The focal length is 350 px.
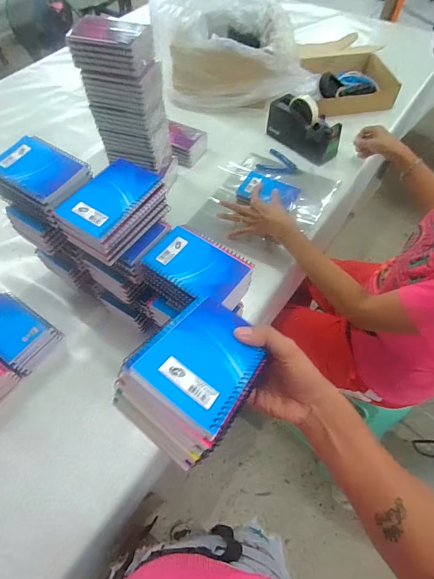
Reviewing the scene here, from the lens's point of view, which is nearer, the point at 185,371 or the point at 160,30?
the point at 185,371

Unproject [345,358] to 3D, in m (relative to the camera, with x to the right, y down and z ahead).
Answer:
(0.295, 0.162, 0.821)

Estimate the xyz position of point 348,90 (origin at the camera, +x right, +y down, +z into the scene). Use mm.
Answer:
(422, -643, 1159)

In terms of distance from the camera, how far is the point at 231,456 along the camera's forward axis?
136.7 centimetres

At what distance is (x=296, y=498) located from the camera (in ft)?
4.147

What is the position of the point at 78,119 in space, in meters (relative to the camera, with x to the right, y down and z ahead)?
(-0.454, -0.555, 1.128)

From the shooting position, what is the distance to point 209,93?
1.076 metres

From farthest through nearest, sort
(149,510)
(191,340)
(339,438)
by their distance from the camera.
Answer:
1. (149,510)
2. (339,438)
3. (191,340)

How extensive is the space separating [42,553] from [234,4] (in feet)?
4.535

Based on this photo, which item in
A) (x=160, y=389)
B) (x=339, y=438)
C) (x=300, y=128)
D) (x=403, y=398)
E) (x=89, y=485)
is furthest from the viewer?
(x=300, y=128)

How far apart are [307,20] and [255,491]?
1980mm

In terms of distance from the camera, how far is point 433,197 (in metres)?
0.807

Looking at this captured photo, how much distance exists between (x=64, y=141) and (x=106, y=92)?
0.453m

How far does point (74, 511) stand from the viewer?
51.5 cm

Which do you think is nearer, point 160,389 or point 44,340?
point 160,389

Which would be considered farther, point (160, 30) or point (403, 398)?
point (160, 30)

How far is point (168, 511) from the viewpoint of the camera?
130.1cm

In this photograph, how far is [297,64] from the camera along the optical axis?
0.994 m

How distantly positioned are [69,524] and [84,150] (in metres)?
0.961

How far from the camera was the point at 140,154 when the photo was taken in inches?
31.54

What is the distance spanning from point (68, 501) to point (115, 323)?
30.9 cm

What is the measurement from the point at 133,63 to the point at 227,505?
1378mm

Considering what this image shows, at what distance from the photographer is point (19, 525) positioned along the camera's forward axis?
49.9 cm
